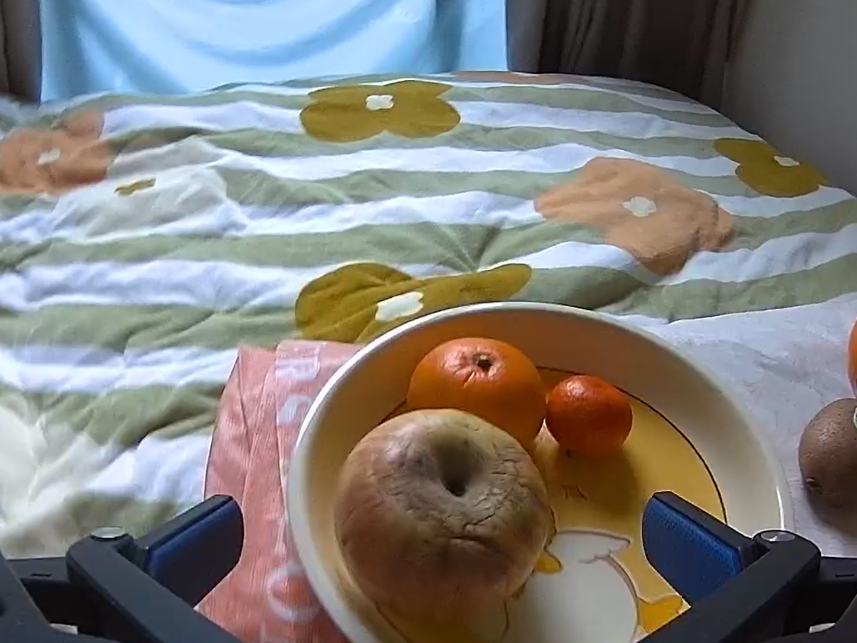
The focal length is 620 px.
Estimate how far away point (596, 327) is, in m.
0.295
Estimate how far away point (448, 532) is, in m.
0.173
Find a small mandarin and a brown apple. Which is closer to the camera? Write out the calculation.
Small mandarin: pixel (588, 414), depth ~ 25.3 cm
Brown apple: pixel (441, 513), depth ~ 17.6 cm
Compare the depths: 17.6 < 25.3
Closer: brown apple
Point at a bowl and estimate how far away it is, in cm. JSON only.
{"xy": [748, 439], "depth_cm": 24.6}
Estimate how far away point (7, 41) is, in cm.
99.7
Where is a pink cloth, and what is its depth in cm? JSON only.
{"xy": [253, 439], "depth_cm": 26.2}
